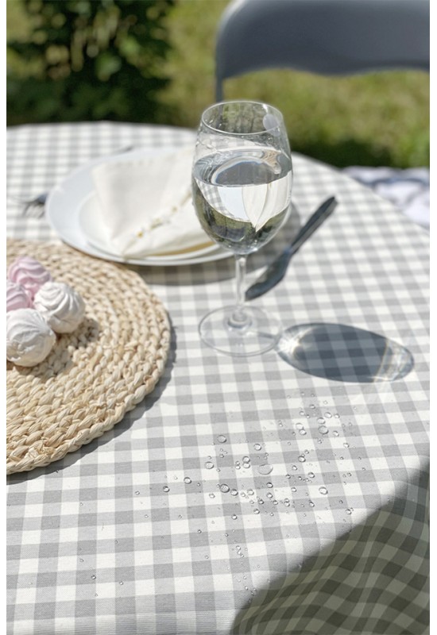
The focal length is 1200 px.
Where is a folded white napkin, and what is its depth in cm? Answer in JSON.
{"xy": [148, 205], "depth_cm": 114.5}
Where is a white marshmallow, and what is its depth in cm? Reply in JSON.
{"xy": [28, 337], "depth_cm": 93.5}
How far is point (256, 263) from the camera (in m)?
1.10
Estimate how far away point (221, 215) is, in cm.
93.0
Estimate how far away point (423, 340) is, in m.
1.01
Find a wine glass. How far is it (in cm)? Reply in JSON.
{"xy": [241, 208], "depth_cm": 92.2}
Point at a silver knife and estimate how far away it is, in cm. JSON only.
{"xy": [290, 252], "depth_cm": 110.8}
